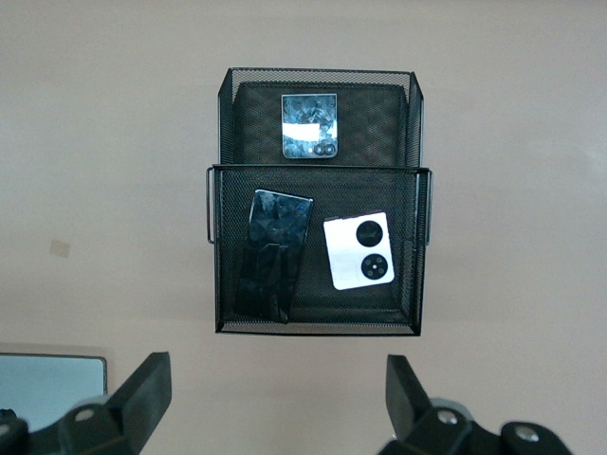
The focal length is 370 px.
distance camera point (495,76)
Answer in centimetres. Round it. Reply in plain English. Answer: Point (495,76) sits 55 cm from the camera.
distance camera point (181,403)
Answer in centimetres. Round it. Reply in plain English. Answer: Point (181,403) sits 61 cm from the camera.
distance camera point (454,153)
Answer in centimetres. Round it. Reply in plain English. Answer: Point (454,153) sits 57 cm from the camera.
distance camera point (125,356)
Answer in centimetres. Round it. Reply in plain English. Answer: Point (125,356) sits 60 cm from the camera.
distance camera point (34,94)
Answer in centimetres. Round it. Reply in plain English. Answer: Point (34,94) sits 55 cm from the camera.
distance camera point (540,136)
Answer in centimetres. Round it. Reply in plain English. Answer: Point (540,136) sits 56 cm from the camera.
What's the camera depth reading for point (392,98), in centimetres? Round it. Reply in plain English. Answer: The camera is separated from point (392,98) by 55 cm.
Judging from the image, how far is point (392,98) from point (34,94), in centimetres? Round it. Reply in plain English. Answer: Taking depth into account, point (392,98) and point (34,94) are 54 cm apart.
